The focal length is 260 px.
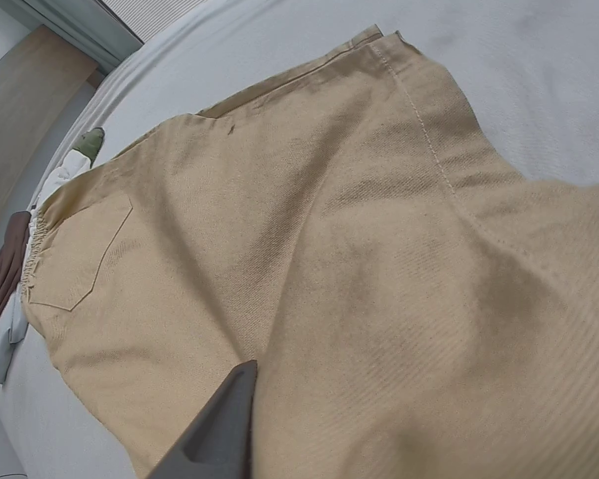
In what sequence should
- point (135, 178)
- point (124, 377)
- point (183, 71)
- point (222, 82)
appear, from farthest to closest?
point (183, 71) > point (222, 82) > point (135, 178) > point (124, 377)

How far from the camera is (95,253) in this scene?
0.170 metres

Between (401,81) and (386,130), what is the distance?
0.040 metres

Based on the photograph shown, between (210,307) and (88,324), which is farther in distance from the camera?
(88,324)

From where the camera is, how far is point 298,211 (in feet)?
0.384

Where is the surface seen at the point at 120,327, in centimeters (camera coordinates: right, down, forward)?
(-10.5, 5.4, 12.6)

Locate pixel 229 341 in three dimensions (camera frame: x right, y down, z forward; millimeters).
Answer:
(-30, 44, 104)

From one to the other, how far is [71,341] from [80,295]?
36 mm

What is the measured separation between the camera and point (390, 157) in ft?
0.340

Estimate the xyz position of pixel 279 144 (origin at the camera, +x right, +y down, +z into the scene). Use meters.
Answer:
(-0.011, -0.052, 0.136)

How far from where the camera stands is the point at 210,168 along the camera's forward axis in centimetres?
15.1

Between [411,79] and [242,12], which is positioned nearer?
[411,79]

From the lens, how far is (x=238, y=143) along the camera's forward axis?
15.6cm

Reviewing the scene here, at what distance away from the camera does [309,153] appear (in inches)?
4.89

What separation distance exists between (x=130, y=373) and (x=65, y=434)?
0.183 metres

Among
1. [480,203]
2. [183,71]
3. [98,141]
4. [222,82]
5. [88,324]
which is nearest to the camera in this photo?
[480,203]

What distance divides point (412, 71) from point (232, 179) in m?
0.118

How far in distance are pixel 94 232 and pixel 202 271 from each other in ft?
0.505

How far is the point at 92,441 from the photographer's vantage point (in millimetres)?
133

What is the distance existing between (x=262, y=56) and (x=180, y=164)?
16.4 centimetres

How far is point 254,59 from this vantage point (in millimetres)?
236

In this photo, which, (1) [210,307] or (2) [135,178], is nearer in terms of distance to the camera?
(1) [210,307]

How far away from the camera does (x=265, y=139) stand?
0.145 meters
